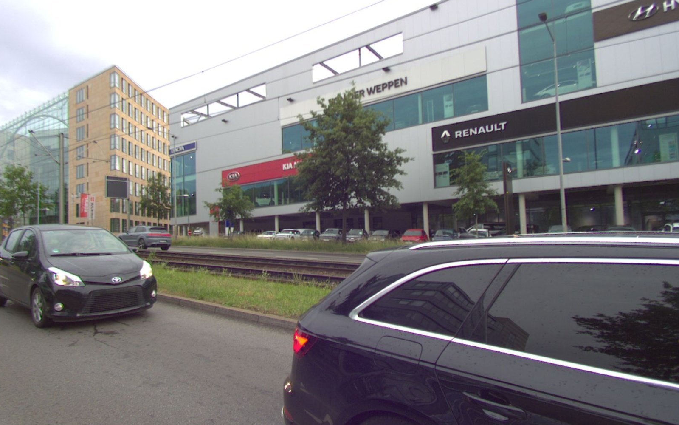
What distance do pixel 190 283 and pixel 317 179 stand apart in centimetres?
2171

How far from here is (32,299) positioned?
6023mm

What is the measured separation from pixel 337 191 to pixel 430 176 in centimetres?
1145

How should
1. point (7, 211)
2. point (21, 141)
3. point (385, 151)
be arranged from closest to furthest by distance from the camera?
point (21, 141), point (385, 151), point (7, 211)

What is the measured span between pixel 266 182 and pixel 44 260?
43.0 metres

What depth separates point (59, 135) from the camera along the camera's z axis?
991 inches

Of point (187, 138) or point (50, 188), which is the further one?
point (50, 188)

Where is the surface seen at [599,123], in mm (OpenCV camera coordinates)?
(17717, -5922, 30365)

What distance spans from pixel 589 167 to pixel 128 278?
105 ft

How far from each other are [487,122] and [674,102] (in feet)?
36.8

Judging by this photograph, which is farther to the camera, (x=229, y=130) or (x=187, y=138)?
(x=187, y=138)

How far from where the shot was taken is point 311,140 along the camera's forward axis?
2992 cm

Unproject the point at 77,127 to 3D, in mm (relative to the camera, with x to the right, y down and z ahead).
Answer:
(-48409, -15319, 75417)

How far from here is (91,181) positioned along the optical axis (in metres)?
71.9

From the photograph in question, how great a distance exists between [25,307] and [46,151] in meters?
23.2

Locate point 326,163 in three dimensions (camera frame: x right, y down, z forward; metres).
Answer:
(-0.90, -3.13, 28.14)

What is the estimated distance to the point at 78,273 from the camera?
5907 mm

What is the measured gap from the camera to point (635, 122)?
29.2m

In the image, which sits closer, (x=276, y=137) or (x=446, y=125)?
(x=446, y=125)

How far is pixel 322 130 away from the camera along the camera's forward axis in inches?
1233

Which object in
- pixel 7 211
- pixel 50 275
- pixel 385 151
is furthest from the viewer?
pixel 7 211

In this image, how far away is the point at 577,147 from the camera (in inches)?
1226

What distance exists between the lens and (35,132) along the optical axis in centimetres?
2415
